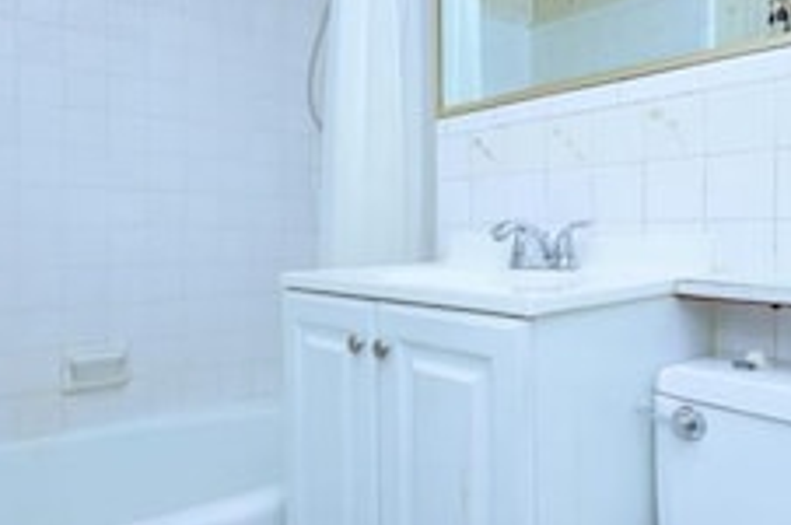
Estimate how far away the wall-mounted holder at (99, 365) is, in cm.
187.2
